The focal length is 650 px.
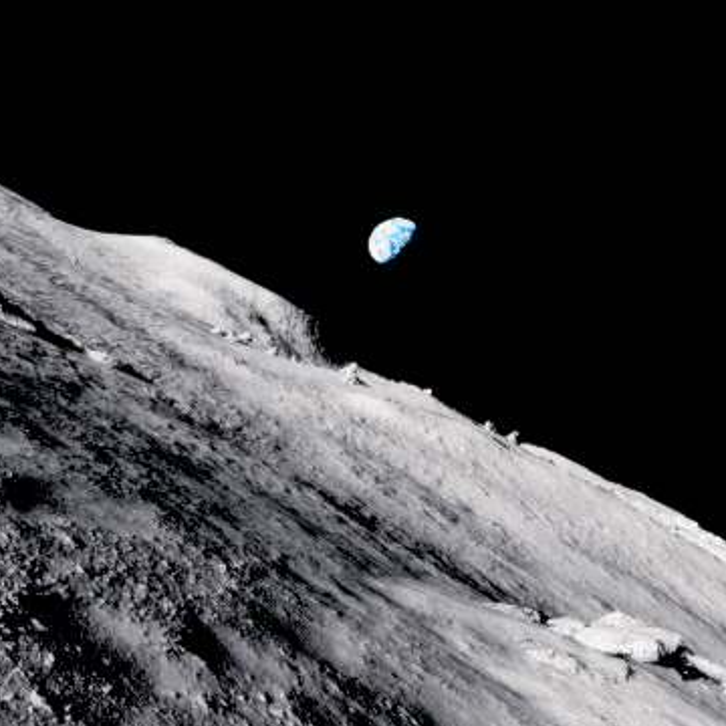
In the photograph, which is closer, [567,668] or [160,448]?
[567,668]

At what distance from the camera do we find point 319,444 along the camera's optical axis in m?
51.8

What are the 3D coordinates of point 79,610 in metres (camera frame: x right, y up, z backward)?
(-1.67, -1.46, -4.08)

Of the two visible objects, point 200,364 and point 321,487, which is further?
point 200,364

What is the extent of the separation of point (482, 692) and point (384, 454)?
55.1 metres

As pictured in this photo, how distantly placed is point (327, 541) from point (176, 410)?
72.8 ft

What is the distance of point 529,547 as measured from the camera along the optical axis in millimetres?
48952

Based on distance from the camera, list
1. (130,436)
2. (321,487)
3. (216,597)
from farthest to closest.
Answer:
(321,487) → (130,436) → (216,597)

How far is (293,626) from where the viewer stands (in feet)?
19.0

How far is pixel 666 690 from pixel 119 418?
1305 cm

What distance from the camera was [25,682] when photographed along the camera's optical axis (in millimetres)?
3103

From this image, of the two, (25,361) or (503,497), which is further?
(503,497)

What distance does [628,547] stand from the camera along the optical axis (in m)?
64.3

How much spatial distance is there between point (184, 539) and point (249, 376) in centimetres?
6799

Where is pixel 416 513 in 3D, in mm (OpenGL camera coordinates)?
(3619, -9655, -42235)

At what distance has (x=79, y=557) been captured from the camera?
494 cm

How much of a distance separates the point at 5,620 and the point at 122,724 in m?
0.90

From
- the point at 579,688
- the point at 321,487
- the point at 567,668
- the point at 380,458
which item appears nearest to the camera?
the point at 579,688

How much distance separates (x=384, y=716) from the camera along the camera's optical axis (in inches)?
187

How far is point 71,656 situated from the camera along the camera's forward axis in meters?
3.51

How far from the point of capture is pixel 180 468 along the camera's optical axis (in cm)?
1255

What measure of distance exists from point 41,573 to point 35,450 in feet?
11.9

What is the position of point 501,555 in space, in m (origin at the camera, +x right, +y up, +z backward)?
(9.09, -12.40, -42.05)
